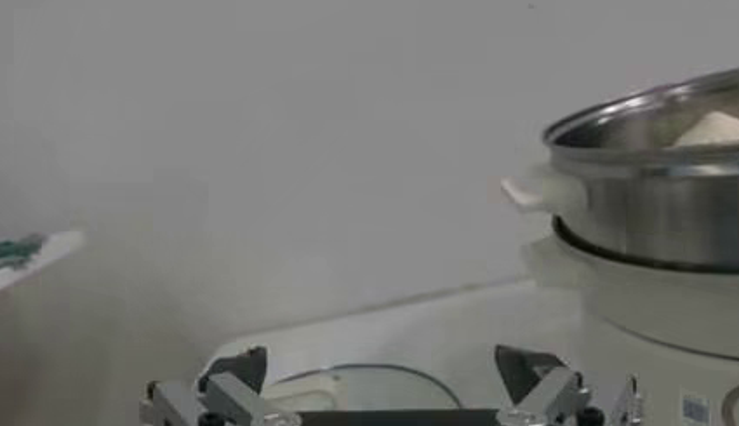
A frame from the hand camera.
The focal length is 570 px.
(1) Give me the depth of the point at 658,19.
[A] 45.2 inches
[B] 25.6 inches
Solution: B
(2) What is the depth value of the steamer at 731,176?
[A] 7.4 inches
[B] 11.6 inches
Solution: B
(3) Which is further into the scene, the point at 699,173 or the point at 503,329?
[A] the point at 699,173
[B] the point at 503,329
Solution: B
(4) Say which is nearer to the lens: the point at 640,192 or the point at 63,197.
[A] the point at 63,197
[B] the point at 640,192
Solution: B
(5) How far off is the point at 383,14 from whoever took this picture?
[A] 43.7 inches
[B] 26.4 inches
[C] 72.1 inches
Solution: B
